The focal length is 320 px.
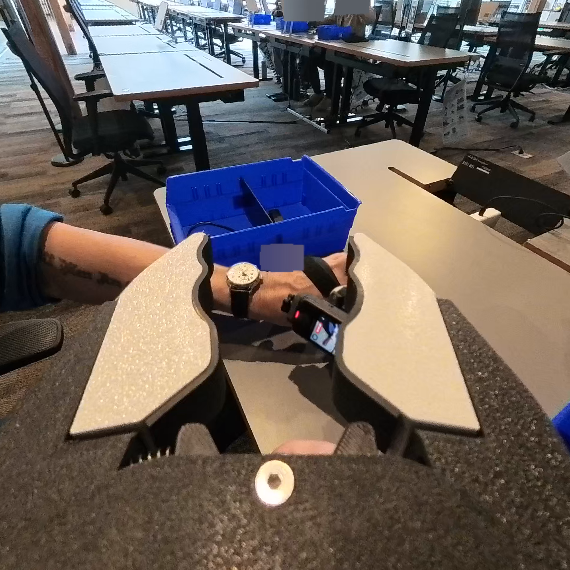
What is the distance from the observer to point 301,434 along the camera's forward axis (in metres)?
0.360

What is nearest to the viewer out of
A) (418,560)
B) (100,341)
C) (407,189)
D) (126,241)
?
(418,560)

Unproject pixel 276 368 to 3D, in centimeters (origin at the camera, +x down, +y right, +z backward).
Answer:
(10.2, -1.0, -41.5)

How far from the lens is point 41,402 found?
6.7 centimetres

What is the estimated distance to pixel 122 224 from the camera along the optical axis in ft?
6.534

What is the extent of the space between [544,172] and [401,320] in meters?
3.388

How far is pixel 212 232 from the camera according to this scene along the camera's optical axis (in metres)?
0.621

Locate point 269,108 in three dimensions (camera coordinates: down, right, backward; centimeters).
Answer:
(-222.7, -18.9, -380.9)

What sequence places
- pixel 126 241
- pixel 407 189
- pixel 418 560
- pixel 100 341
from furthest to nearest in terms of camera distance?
pixel 407 189 > pixel 126 241 > pixel 100 341 > pixel 418 560

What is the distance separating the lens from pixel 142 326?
0.084 meters

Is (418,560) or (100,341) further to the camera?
(100,341)

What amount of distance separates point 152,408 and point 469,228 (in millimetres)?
707

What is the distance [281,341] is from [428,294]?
359 millimetres

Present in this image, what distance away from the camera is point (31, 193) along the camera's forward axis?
2.270 m

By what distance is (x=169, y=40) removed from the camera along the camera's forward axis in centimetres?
283.4

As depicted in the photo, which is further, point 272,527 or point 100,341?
point 100,341

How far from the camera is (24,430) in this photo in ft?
0.207

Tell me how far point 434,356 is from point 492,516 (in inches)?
1.26

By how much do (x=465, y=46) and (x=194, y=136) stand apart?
4.748m

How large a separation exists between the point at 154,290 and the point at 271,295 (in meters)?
0.297

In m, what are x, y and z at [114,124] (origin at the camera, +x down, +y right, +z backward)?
(-1.039, -1.093, -1.970)

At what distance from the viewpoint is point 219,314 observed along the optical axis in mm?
469

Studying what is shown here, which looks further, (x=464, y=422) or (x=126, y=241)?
(x=126, y=241)
